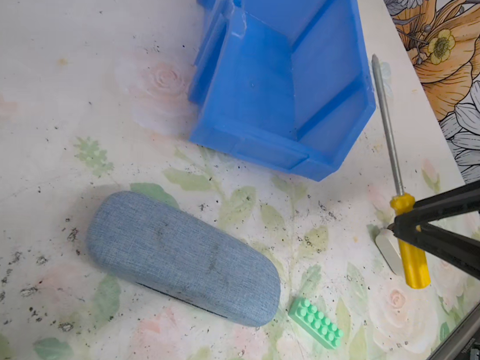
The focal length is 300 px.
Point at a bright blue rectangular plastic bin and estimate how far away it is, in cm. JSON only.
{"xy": [280, 91], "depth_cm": 38.9}
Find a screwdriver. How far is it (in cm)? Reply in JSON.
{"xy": [418, 279], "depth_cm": 23.3}
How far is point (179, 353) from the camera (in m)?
0.233
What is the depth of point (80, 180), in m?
0.234
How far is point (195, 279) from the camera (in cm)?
22.2
